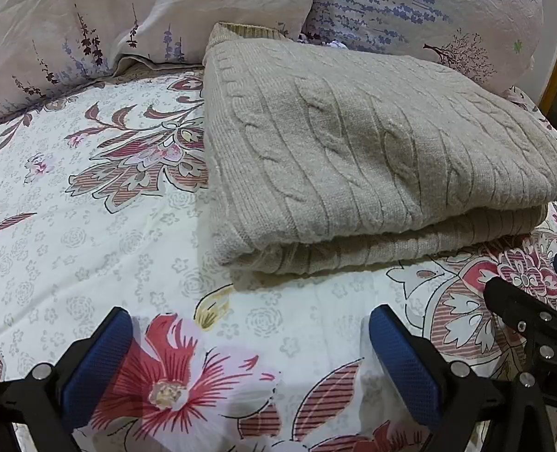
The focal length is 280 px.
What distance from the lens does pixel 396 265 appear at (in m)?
0.133

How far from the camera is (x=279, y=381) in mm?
96

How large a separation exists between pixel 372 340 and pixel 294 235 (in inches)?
2.17

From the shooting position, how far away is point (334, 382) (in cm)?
9.8

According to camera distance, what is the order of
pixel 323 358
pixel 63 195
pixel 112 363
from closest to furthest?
pixel 112 363 → pixel 323 358 → pixel 63 195

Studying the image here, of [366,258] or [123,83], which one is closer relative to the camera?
[366,258]

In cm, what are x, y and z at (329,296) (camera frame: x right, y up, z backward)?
(2.2, -3.1, -12.0)

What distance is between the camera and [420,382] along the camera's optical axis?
70mm

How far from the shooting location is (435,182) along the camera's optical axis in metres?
0.114

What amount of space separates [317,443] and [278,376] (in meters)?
0.032

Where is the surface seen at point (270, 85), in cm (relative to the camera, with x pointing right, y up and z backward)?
(-0.2, 6.1, -11.2)

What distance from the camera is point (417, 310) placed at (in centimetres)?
11.9

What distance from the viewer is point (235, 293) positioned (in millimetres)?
117

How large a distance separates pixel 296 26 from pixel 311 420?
296 millimetres

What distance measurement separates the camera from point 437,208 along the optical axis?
0.120 metres

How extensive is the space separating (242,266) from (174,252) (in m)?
0.038

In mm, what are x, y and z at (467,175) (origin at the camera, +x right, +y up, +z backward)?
(89, 24, -111)

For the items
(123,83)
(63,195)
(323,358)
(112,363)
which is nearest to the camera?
(112,363)

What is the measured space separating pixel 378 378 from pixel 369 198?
74 mm

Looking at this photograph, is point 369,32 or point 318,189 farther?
point 369,32

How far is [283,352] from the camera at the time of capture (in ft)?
0.340

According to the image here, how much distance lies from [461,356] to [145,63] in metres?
0.315

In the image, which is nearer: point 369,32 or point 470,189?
point 470,189
